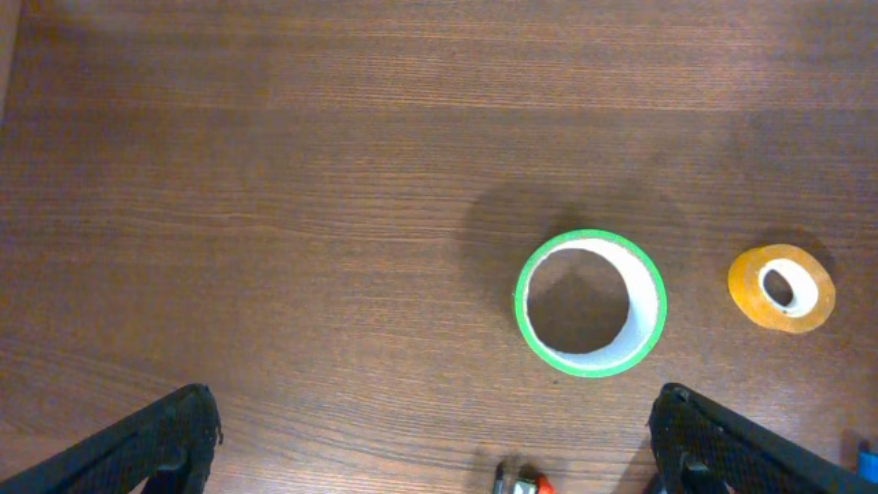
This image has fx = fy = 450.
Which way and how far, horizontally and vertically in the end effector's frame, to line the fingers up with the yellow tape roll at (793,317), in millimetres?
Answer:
To line the gripper up with the yellow tape roll at (793,317) in its own frame, it should move 228 millimetres right and 93 millimetres down.
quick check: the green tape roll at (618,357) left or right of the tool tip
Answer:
Right, I think.
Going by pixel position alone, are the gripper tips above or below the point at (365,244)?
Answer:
The gripper tips appear below the point at (365,244) in the shot.
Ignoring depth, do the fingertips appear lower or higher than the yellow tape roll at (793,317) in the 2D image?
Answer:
The fingertips are lower in the 2D image.
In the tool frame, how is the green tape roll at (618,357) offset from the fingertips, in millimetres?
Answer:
Using the gripper's own axes, the move from the fingertips to the green tape roll at (618,357) is 109 millimetres right, 107 millimetres down and 144 millimetres forward.
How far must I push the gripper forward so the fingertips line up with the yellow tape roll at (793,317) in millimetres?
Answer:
I'd say 165 millimetres.
